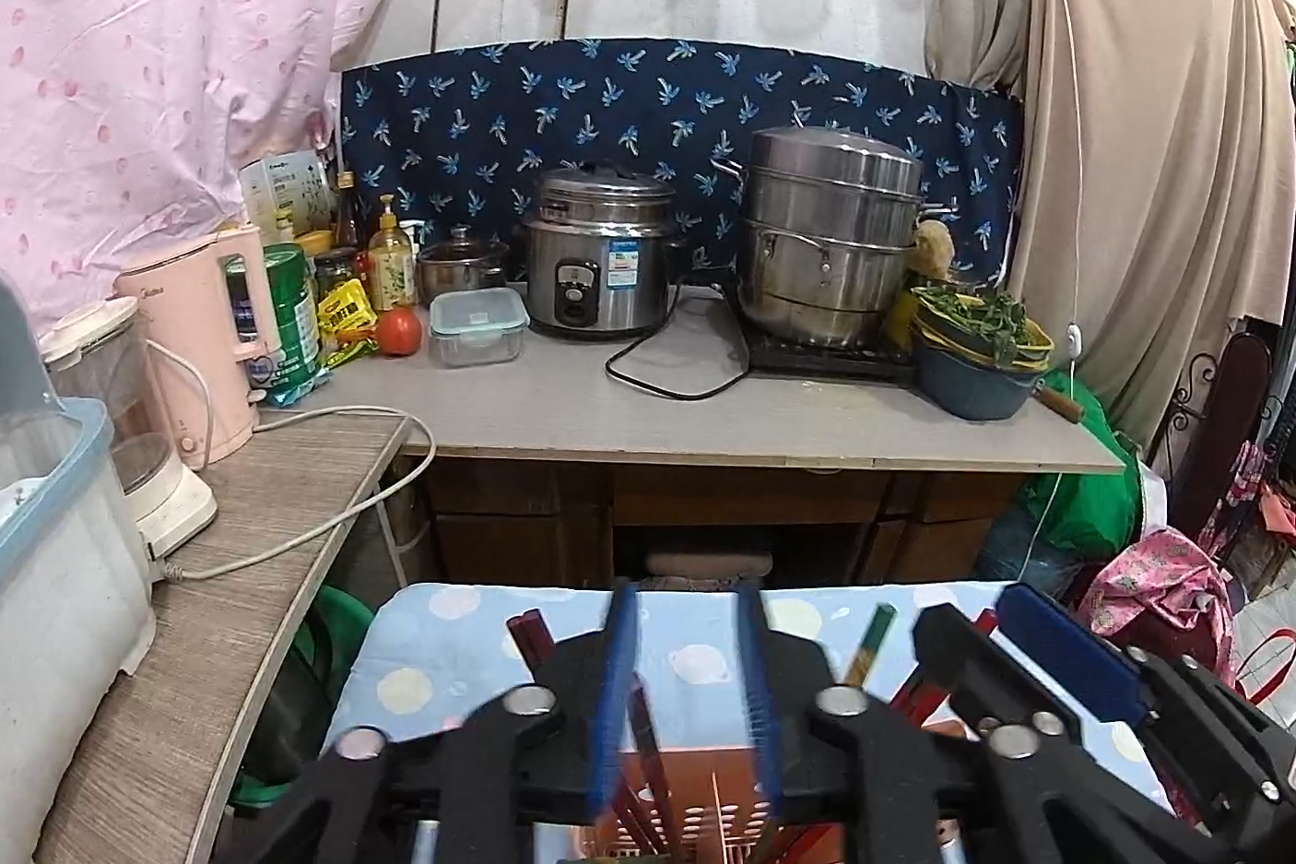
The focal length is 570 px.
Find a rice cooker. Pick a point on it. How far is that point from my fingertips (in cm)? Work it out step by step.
Where the fingertips would meet: at (684, 591), depth ~ 13.1 cm
Rice cooker: at (599, 230), depth ~ 80.5 cm
Ahead = object depth - fingertip depth = 80.5 - 13.1 = 67.4 cm
Right of the fingertips ~ -12.9 cm
Down from the fingertips ~ -35.5 cm
Distance = sqrt(ahead**2 + right**2 + down**2) = sqrt(67.4**2 + (-12.9)**2 + (-35.5)**2) = 77.3 cm
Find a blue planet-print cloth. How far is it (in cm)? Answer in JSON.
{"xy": [441, 651], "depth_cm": 42.2}
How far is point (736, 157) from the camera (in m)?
1.012
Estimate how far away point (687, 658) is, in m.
0.440
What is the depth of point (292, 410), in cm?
59.4
